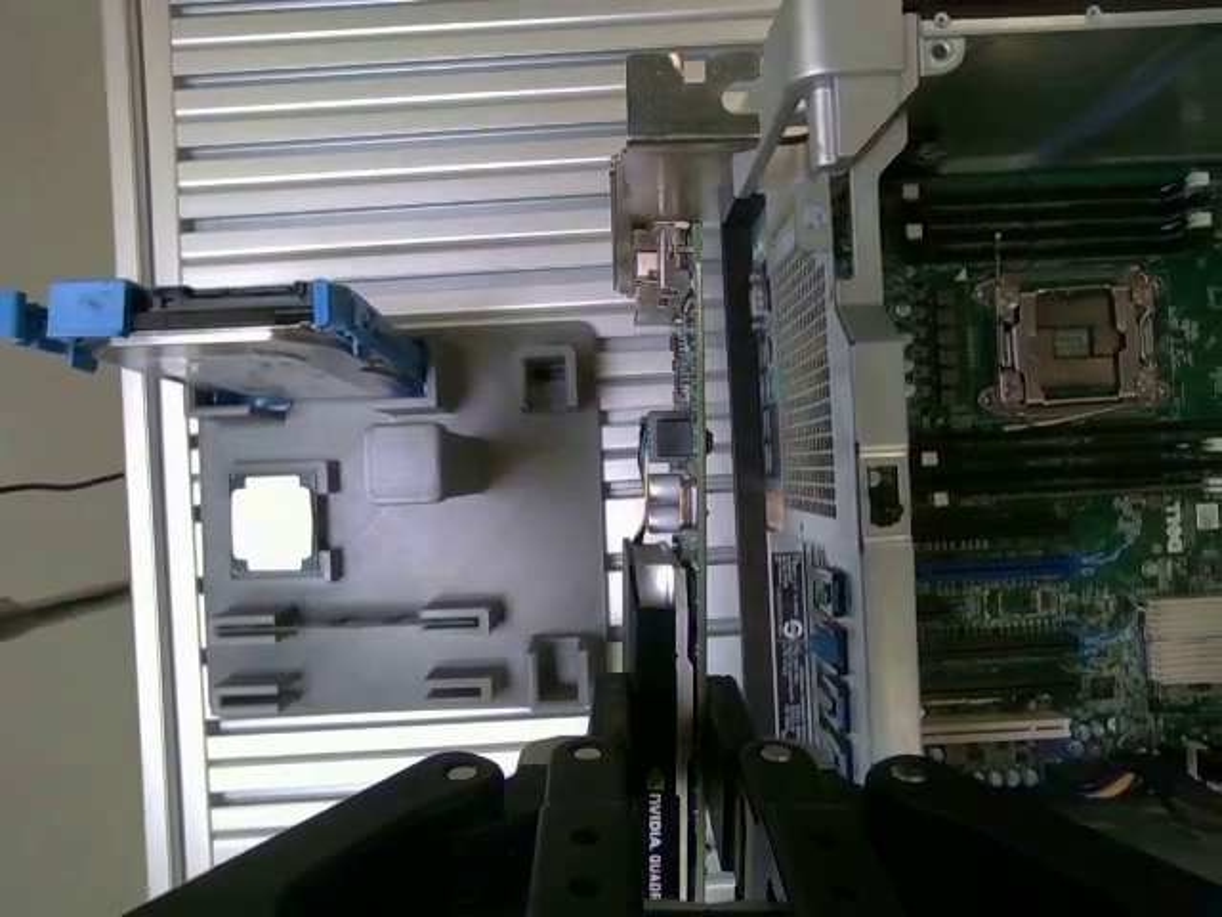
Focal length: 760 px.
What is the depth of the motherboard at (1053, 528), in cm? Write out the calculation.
Actual size ≈ 31.7 cm
Endpoints: (1053, 172), (1053, 784)
Apparent size = 784 - 172 = 612 px
Depth = focal length × actual size / apparent size = 760 × 31.7 / 612 = 39.4 cm
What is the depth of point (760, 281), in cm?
36.8
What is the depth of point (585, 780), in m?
0.105
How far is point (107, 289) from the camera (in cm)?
25.3
